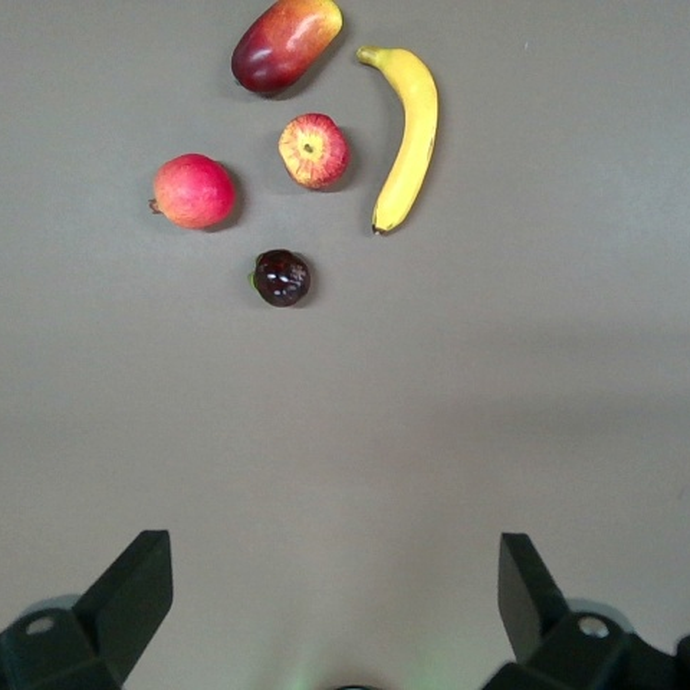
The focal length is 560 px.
Seen from the camera, does reaching the streaked red apple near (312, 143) from its left put the hand between the plain pinkish-red fruit near (194, 187) and the streaked red apple? Yes.
If a robot told to pick up whichever of the plain pinkish-red fruit near (194, 187) or the yellow banana is on the right grabbed the wrong one, which did it grab? The plain pinkish-red fruit.
